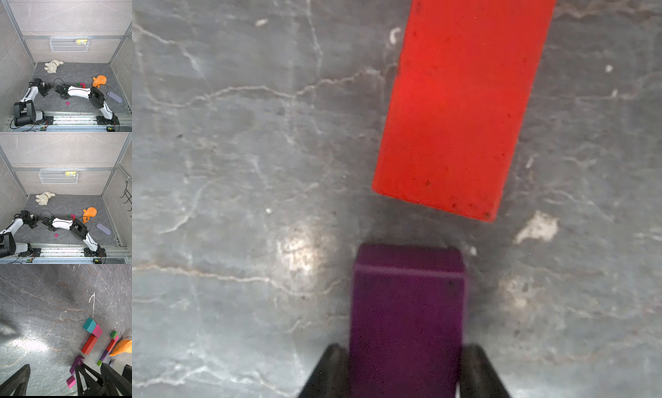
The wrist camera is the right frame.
Prompt: gripper to the red rectangular block seen at 470,56: go left or go right?
(1) right
(2) left
Response: 1

Prompt: fingertips to the red rectangular block seen at 470,56, forward component along the gripper's pointing direction only?
Response: 1.6 cm

Prompt: How much do I need to move up or down, in my own frame, to center the gripper on the purple rectangular block seen at 405,305?
Response: up by 1.9 cm

Prompt: To aim at the red rectangular block seen at 470,56, must I shift up or down in what my camera sees?
(1) up
(2) down
Response: 1

